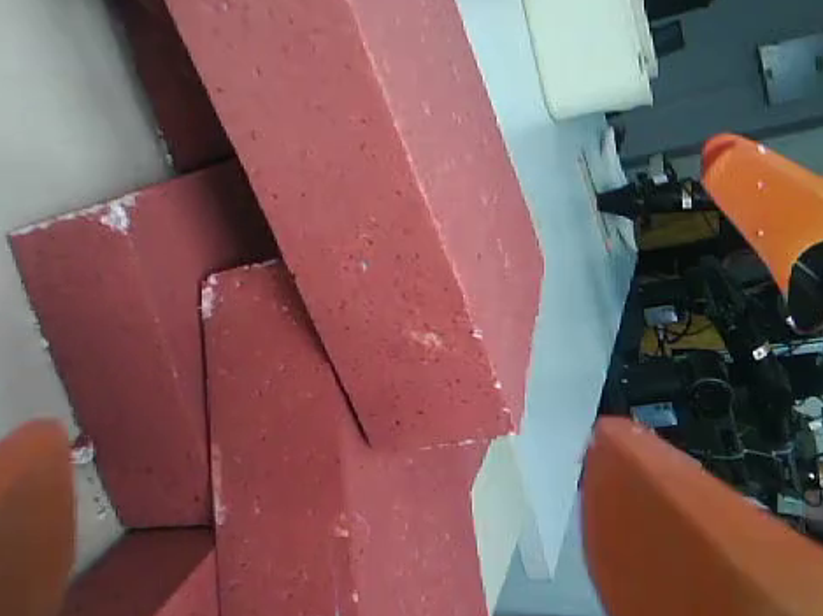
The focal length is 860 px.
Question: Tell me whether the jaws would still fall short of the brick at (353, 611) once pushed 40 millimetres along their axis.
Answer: Yes.

